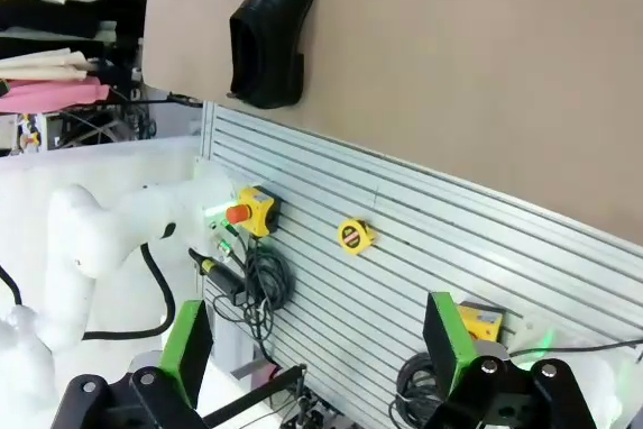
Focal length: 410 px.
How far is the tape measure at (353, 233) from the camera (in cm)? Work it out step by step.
Actual span ≈ 5.8 cm
Edge pixels: (344, 221), (364, 249)
Apparent span = sqrt((364 - 344)^2 + (249 - 221)^2) = 34 px
Depth = focal length * actual span / apparent span = 410 * 5.8 / 34 = 69.9 cm
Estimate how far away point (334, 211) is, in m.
0.738
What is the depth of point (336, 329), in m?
0.783
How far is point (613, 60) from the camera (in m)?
0.287
